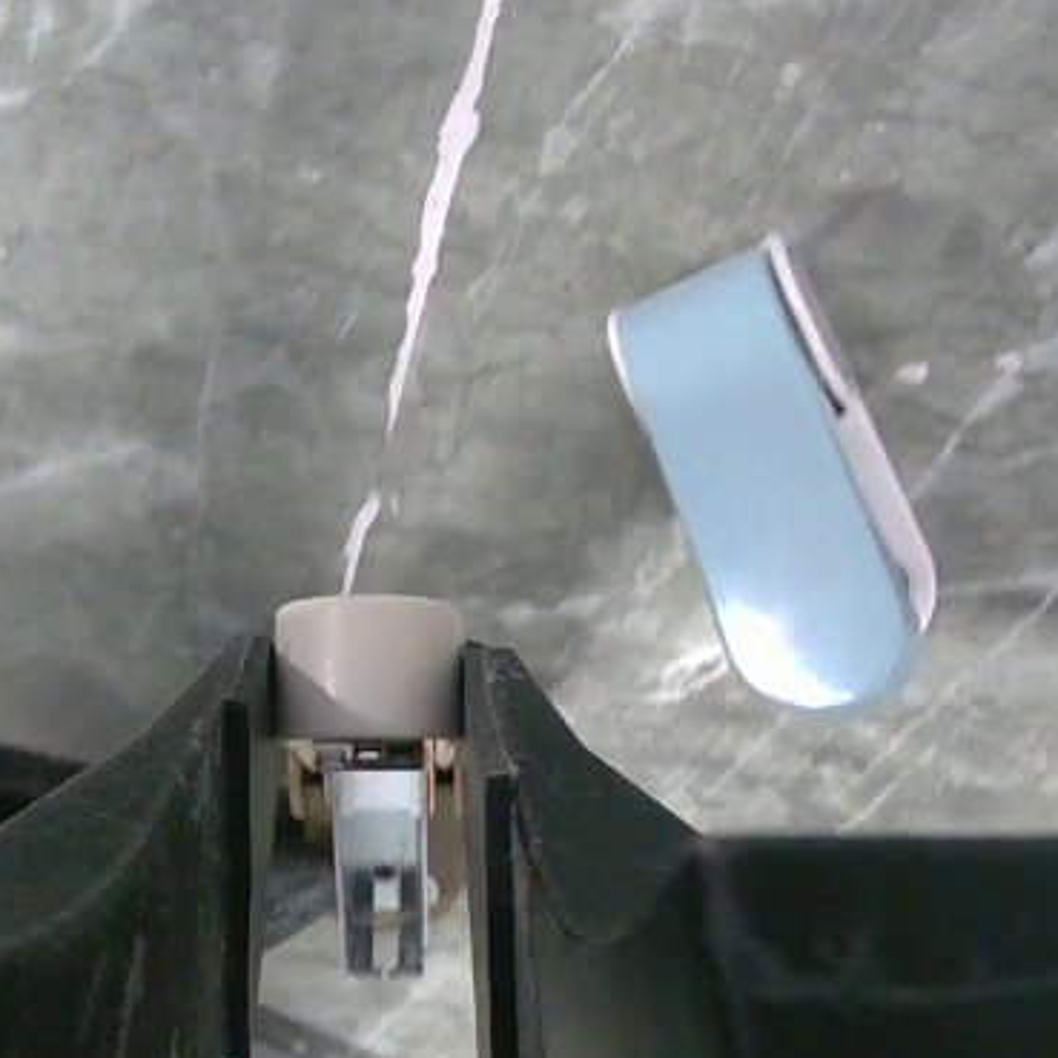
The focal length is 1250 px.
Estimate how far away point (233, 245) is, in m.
0.22
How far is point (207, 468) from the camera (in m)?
0.23
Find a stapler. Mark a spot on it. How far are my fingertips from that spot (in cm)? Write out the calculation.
Where the fingertips would meet: pixel (378, 672), depth ≈ 14.9 cm
Stapler: pixel (812, 557), depth ≈ 15.2 cm
Ahead = object depth - fingertip depth = 15.2 - 14.9 = 0.3 cm
Right of the fingertips ≈ 5.3 cm
Down from the fingertips ≈ -1.4 cm
Distance = √(ahead² + right² + down²) = √(0.3² + 5.3² + (-1.4)²) = 5.5 cm
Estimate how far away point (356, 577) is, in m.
0.23
